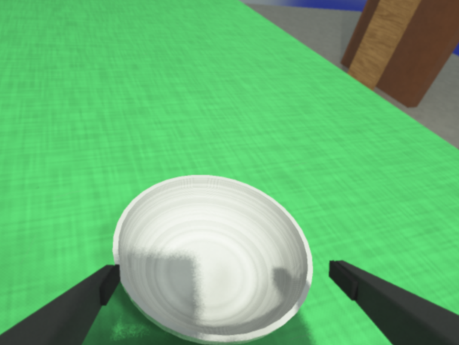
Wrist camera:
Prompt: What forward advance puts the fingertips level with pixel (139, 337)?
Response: Moving straight along its axis, the tool tip reaches the level of pixel (139, 337) after 3.9cm.

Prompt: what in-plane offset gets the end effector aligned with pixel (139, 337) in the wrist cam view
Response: Centering the claw on pixel (139, 337) means moving it 4.7cm to the left and 5.8cm down.

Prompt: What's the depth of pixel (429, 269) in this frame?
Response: From the look of it, pixel (429, 269) is 25.7cm from the camera.

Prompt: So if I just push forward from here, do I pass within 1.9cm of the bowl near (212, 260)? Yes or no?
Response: No

